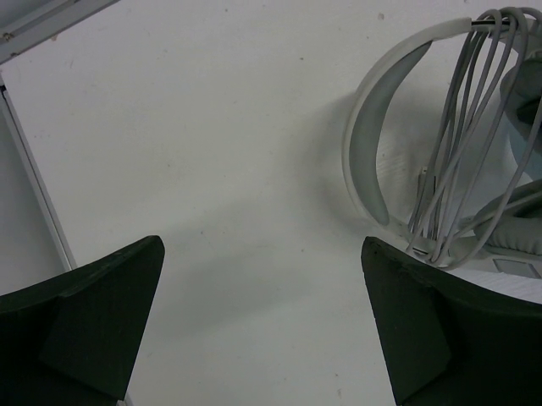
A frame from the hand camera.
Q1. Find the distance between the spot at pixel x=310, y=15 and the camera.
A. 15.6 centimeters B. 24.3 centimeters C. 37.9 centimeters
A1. C.

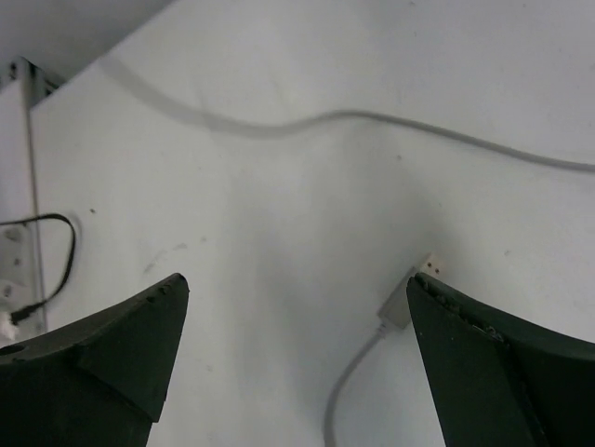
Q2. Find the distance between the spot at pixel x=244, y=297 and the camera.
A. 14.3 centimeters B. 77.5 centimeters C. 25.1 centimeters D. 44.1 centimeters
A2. C.

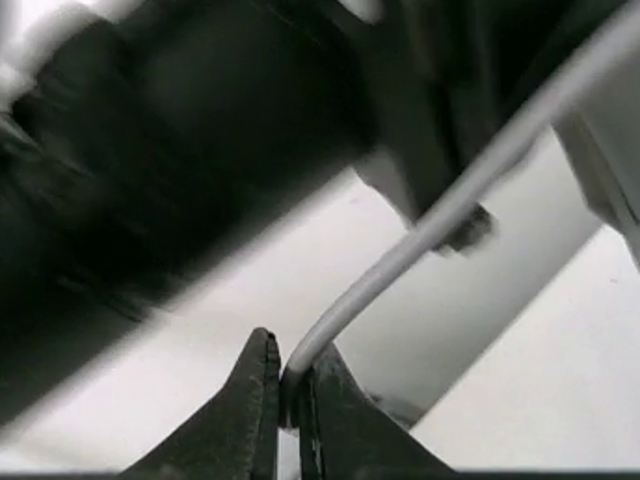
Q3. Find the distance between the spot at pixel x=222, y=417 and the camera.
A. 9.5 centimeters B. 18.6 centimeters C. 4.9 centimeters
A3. A.

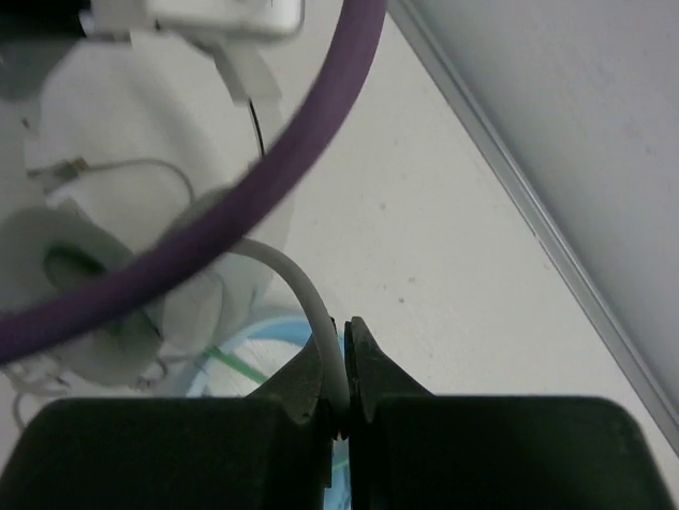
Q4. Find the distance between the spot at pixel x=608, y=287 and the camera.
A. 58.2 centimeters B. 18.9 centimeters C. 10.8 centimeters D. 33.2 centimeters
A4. A.

